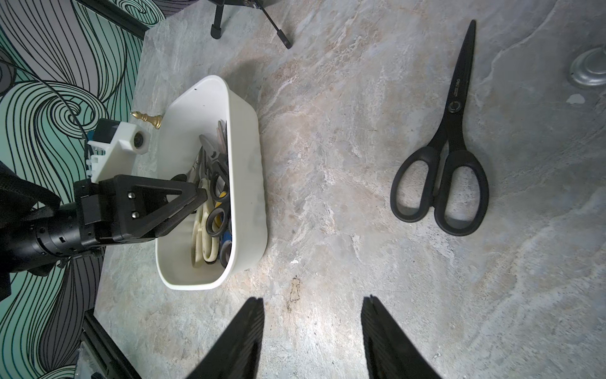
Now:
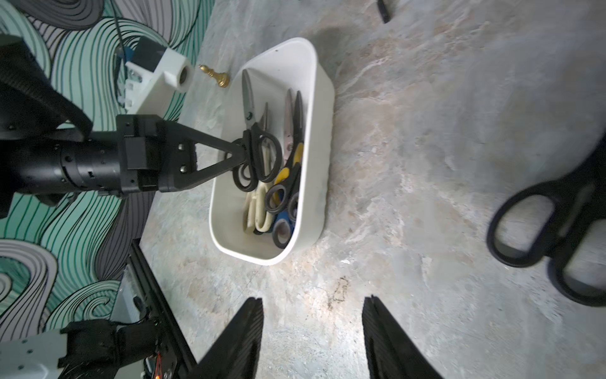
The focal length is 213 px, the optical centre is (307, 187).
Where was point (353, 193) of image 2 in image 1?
[289, 197]
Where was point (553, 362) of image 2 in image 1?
[456, 291]
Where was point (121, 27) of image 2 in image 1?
[40, 90]
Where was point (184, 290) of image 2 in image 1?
[149, 347]
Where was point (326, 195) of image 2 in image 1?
[265, 207]
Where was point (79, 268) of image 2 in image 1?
[20, 365]
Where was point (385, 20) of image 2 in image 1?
[288, 46]
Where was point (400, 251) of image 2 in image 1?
[335, 238]
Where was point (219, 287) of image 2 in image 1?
[185, 330]
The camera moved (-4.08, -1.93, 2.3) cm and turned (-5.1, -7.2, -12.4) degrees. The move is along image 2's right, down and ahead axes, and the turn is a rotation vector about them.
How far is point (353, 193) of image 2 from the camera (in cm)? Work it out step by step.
In image 1: (289, 197)
Lens distortion: small
Without the rotation = (289, 197) rotated by (5.1, 7.2, 12.4) degrees = (316, 177)
Parallax in x = 316 - 353 = -37 px
Pixels from centre = 316 - 307 = 9 px
Depth = (focal length * move right - pixels from centre * move ahead) / parallax = (213 * (-4.08) - 9 * 2.3) / (-37) = (-869.04 - 20.7) / (-37) = -889.74 / (-37) = 24.0 cm
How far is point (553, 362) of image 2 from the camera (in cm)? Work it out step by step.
In image 1: (456, 291)
Lens distortion: small, but non-square pixels can throw off triangulation
Depth ~ 14.2 cm
